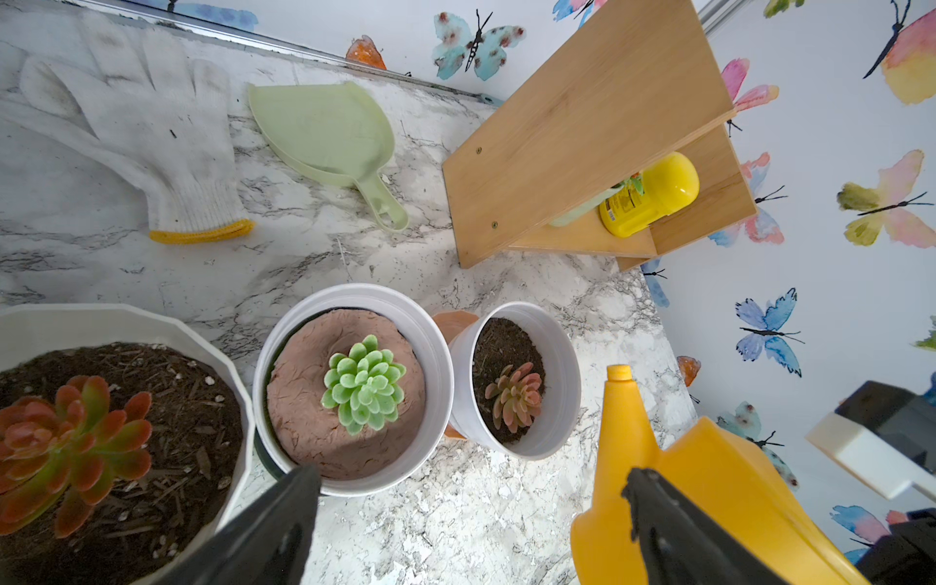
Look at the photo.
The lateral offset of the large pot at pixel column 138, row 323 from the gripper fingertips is 17.6 centimeters to the left.
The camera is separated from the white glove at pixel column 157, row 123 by 28.8 centimeters.
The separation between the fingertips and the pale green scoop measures 40.9 centimeters.
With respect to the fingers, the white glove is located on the left.
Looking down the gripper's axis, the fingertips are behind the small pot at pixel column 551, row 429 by 16.6 centimeters.
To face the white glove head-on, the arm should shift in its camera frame up.
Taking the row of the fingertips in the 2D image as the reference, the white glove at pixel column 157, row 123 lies above it.
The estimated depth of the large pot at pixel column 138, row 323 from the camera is 17.2 centimeters.
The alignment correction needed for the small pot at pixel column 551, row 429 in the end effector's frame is 7.6 centimeters to the right and 16.0 centimeters down.
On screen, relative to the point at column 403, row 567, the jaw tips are higher.
